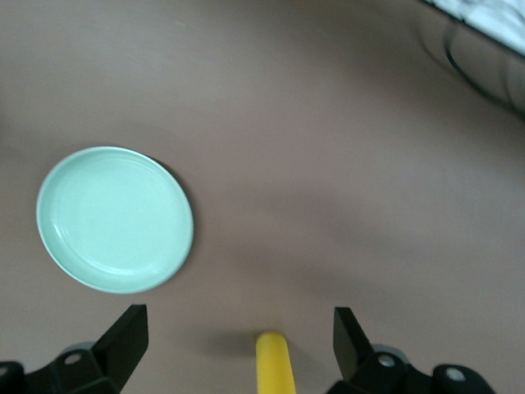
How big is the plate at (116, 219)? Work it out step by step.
Actual size ≈ 20.3 cm
Edge pixels: (38, 194), (190, 245)
Size in the image = √((190 − 38)² + (245 − 194)²) = 160 px
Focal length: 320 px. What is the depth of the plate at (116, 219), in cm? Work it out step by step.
Depth = focal length × actual size / size in the image = 320 × 20.3 / 160 = 40.6 cm
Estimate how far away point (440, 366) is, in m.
0.099
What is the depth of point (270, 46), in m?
0.402
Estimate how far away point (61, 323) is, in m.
0.471
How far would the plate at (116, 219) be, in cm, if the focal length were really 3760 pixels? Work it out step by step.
Depth = focal length × actual size / size in the image = 3760 × 20.3 / 160 = 477.1 cm
